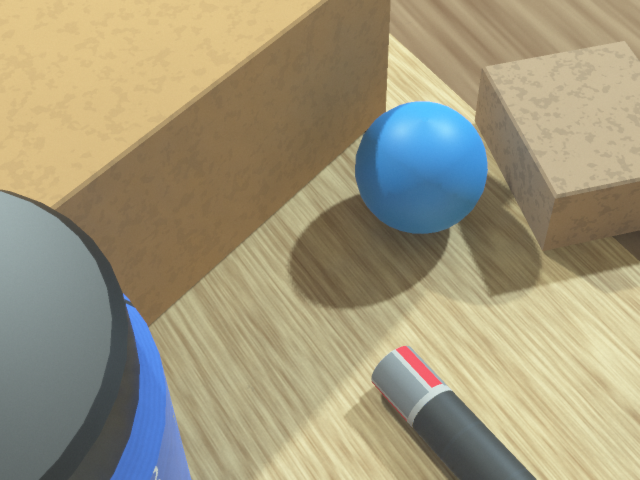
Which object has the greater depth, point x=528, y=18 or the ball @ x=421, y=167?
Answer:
point x=528, y=18
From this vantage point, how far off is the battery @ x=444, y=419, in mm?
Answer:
250
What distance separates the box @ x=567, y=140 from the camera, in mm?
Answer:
298
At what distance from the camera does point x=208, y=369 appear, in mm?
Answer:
278
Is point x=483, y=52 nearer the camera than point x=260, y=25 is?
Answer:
Nope.
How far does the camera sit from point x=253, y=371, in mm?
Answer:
277
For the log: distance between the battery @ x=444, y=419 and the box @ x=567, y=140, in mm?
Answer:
99
